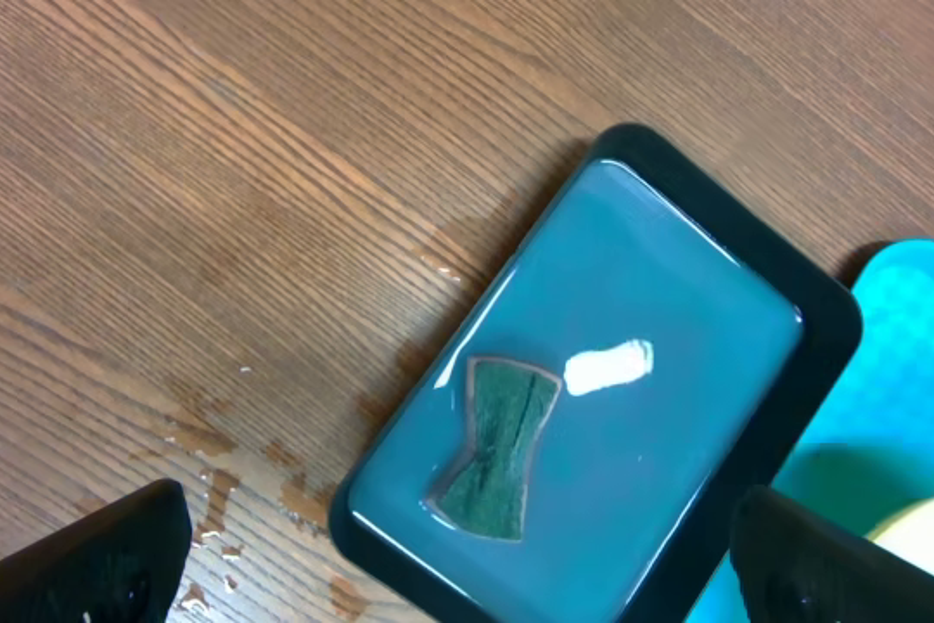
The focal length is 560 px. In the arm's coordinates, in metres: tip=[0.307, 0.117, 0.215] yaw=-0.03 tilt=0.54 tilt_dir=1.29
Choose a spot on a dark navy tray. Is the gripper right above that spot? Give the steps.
Dark navy tray: at (633, 329)
Spot straight below the gripper: (401, 401)
Offset right in the image ≈ 0.136 m
Offset up in the image ≈ 0.042 m
Image right, in the arm's axes = (cos(yaw), sin(yaw)) = (cos(-0.03), sin(-0.03)) = (1.000, -0.030)
Image up, in the arm's axes = (-sin(yaw), cos(yaw)) = (0.030, 1.000)
Move = offset right × image right + offset up × image up = 0.136 × (1.000, -0.030) + 0.042 × (0.030, 1.000) = (0.137, 0.038) m
Goal = tip + move = (0.307, 0.117) + (0.137, 0.038) = (0.444, 0.155) m
Length of the move = √(0.137² + 0.038²) = 0.142 m
Lined up (within 0.02 m)? 0.142 ≥ 0.02, so no
